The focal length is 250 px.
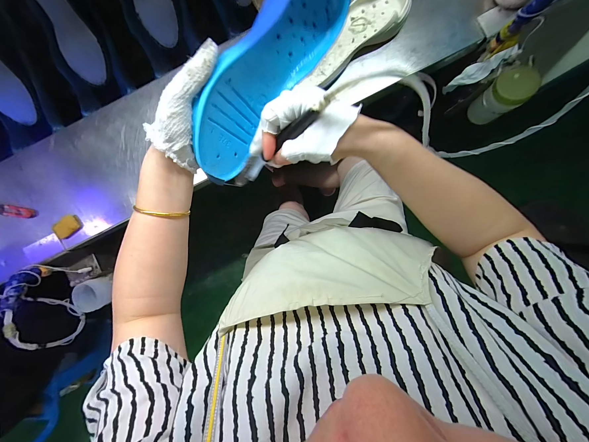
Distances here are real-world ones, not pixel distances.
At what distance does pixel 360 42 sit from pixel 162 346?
57.9 centimetres

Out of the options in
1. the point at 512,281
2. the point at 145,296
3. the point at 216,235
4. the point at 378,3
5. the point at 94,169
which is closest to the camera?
the point at 512,281

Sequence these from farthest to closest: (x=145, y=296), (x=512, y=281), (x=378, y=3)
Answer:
(x=378, y=3), (x=145, y=296), (x=512, y=281)

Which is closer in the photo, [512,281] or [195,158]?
[512,281]

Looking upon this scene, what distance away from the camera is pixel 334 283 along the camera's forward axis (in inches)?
8.72

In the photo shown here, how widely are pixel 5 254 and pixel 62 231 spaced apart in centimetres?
16.7

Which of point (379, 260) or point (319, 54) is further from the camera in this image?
point (319, 54)

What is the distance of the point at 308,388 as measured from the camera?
0.167 meters

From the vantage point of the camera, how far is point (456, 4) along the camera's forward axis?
1.633 ft

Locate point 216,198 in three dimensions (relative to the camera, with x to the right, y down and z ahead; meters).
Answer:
(-0.384, -0.110, 1.236)

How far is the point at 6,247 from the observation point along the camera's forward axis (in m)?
0.564

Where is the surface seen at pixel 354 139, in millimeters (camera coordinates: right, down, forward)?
(57, -77, 235)

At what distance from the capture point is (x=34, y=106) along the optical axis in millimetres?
589

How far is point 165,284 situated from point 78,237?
41.0cm

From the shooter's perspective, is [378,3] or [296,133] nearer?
[296,133]

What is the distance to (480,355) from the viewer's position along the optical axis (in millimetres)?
160

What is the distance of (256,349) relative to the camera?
0.204m

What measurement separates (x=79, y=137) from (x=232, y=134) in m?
0.461

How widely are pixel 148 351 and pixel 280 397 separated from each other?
0.161m

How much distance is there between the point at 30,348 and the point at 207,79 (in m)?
0.553

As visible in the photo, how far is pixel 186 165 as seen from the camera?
287mm

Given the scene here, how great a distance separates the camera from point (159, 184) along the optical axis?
0.927 ft

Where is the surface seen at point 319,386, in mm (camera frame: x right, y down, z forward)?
(17, 112, 169)
